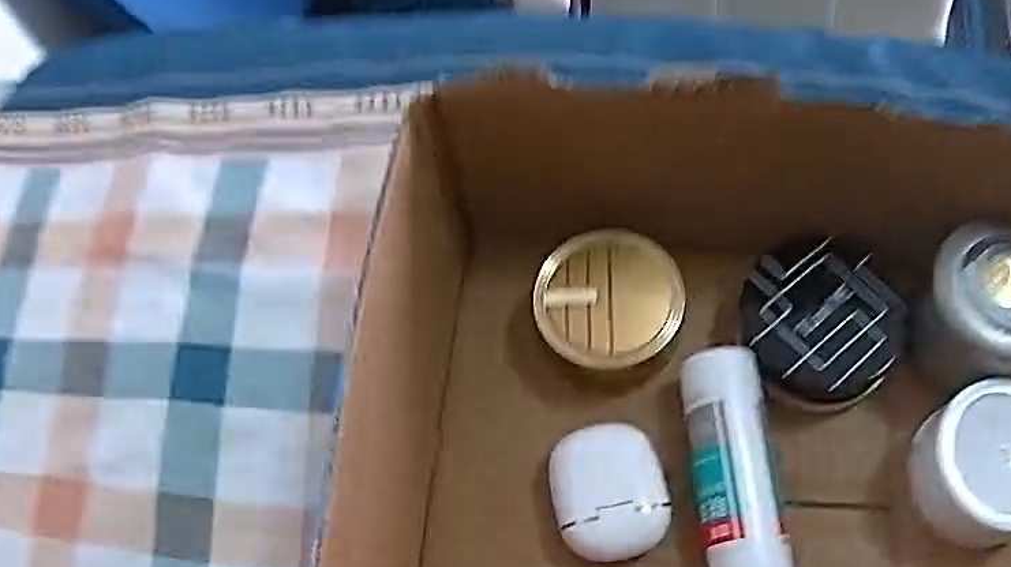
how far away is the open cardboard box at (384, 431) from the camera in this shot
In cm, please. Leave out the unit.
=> 28.0
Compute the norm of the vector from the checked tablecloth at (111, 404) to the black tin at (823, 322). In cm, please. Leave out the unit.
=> 33.5
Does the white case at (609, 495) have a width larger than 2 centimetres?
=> Yes.
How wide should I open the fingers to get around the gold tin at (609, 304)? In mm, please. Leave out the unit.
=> 63
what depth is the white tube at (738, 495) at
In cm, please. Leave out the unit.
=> 32.0
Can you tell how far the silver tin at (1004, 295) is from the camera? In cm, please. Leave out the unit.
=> 32.4
